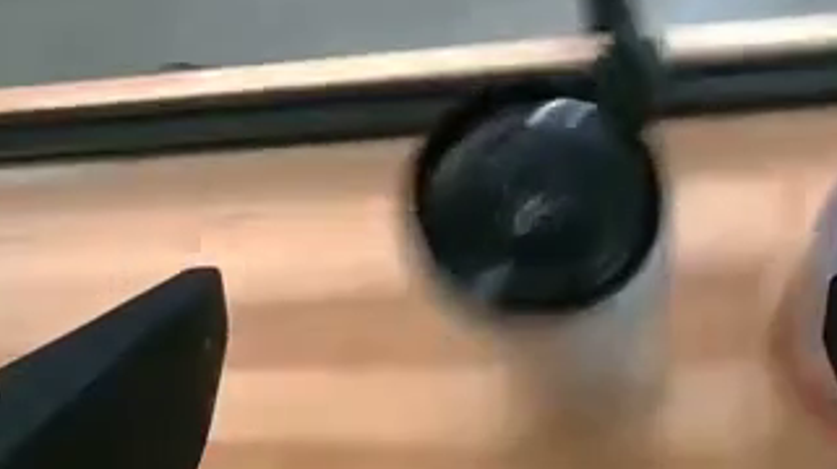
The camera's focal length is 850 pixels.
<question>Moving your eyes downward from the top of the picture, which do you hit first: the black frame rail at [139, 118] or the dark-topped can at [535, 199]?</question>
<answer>the black frame rail</answer>
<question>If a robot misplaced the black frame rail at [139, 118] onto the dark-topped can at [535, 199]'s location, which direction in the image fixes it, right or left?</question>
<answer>left</answer>
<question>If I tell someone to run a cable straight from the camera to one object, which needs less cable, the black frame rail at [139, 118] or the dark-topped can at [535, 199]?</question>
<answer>the dark-topped can</answer>
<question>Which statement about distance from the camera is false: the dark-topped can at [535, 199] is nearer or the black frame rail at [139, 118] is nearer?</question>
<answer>the black frame rail is nearer</answer>
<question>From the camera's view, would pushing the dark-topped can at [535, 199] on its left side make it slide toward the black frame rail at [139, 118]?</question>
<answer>no</answer>
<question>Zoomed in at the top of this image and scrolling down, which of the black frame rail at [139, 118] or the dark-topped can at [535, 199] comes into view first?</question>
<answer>the black frame rail</answer>
